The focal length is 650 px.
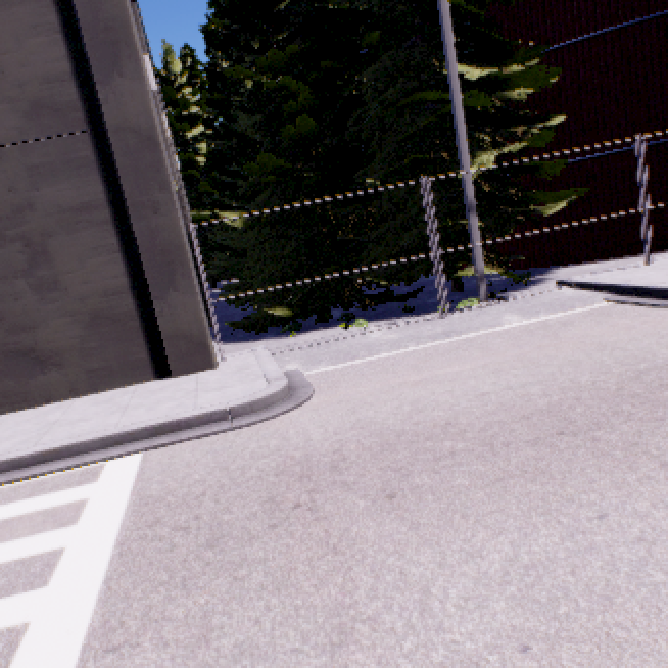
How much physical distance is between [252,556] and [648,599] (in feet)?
10.1

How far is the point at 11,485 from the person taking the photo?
894 centimetres

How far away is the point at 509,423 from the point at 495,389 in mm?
1554

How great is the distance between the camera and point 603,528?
4847 millimetres

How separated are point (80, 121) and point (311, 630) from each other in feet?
37.3

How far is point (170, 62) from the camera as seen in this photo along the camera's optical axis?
151 ft

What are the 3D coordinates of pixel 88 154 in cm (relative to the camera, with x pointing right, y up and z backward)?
(-469, 335, -1284)

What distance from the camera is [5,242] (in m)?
12.7

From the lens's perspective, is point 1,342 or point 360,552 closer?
point 360,552

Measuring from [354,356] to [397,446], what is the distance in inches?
220

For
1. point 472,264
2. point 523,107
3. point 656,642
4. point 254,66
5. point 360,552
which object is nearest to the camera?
point 656,642

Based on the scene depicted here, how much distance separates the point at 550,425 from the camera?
723 centimetres

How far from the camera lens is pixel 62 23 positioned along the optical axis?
12.5 m

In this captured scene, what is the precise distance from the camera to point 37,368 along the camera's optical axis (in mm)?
13054

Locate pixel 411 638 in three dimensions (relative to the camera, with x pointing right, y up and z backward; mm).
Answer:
(488, -1930, -3943)

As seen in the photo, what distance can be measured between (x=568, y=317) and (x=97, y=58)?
10.1 metres

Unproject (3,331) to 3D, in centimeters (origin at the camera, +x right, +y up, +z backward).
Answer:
(-654, -3, -1286)

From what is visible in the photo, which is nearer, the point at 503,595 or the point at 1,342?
the point at 503,595

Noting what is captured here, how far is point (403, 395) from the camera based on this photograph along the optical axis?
9668 millimetres

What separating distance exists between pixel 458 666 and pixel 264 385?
7.69 meters

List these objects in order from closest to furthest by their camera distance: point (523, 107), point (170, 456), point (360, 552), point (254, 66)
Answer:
point (360, 552)
point (170, 456)
point (254, 66)
point (523, 107)

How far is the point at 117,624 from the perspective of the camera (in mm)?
4750

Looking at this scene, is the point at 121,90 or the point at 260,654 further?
the point at 121,90
